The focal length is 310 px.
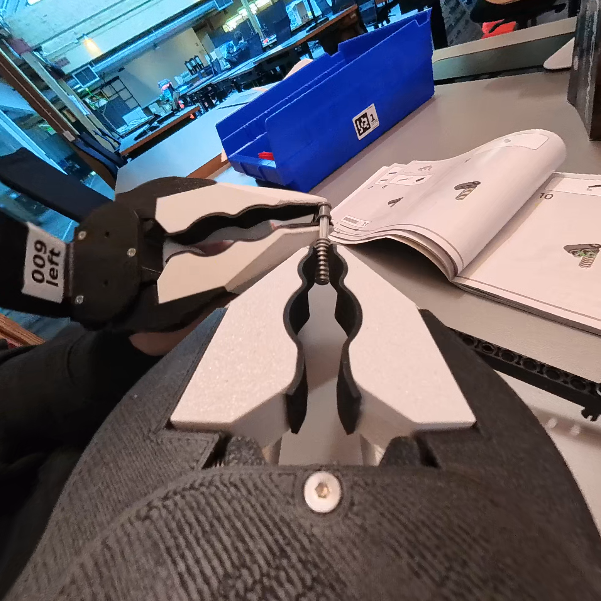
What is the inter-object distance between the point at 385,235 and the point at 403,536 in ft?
0.646

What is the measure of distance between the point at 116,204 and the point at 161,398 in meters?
0.163

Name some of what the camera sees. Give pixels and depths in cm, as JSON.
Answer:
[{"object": "open instruction booklet", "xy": [513, 225], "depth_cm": 20.1}, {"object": "blue bin", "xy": [329, 121], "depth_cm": 36.9}, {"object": "grey table", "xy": [473, 97], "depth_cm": 36.6}, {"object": "long black beam", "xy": [534, 374], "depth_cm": 12.1}]

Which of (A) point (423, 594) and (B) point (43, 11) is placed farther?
(B) point (43, 11)

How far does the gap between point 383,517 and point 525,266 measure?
0.614 ft

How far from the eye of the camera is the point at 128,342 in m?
0.242

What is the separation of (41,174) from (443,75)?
130.7cm

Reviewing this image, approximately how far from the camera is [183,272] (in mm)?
174

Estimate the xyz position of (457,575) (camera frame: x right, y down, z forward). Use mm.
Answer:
(21, 36, 43)

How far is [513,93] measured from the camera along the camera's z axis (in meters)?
0.327

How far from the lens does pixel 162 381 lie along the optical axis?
0.076m

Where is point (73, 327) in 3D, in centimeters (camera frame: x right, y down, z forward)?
(-18.7, 2.0, 27.6)

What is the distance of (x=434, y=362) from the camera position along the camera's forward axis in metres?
0.076

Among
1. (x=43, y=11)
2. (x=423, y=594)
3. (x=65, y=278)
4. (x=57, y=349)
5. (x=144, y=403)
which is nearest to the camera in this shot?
(x=423, y=594)

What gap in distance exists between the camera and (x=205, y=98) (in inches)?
182.27

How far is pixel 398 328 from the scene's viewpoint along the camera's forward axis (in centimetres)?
8.6

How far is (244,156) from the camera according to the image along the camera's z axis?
474mm

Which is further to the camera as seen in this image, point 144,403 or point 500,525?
point 144,403
